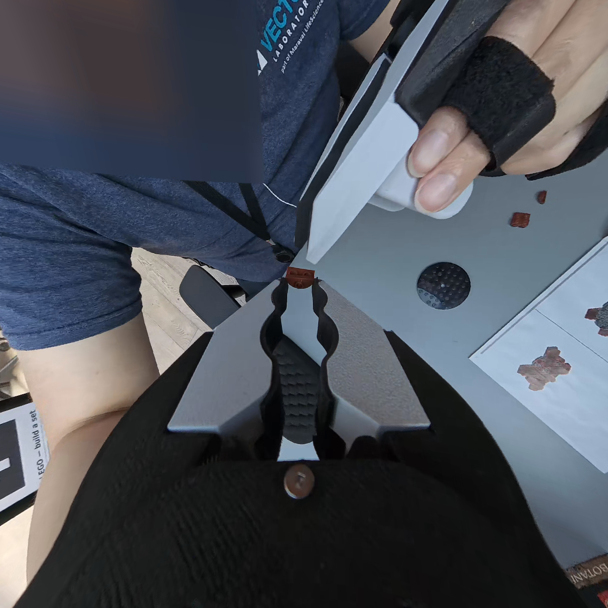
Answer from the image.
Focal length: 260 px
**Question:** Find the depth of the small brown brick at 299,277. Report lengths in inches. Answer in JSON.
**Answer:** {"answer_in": 5.6}

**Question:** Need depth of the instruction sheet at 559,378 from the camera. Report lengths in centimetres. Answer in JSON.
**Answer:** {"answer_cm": 30.3}

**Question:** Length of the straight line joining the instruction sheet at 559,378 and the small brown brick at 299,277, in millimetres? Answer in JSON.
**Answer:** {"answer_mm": 360}

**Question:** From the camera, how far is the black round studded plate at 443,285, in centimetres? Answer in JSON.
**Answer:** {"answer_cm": 34.7}

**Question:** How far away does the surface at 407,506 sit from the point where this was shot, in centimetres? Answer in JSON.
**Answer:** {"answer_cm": 4.7}

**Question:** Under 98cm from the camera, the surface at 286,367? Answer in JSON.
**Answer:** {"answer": true}

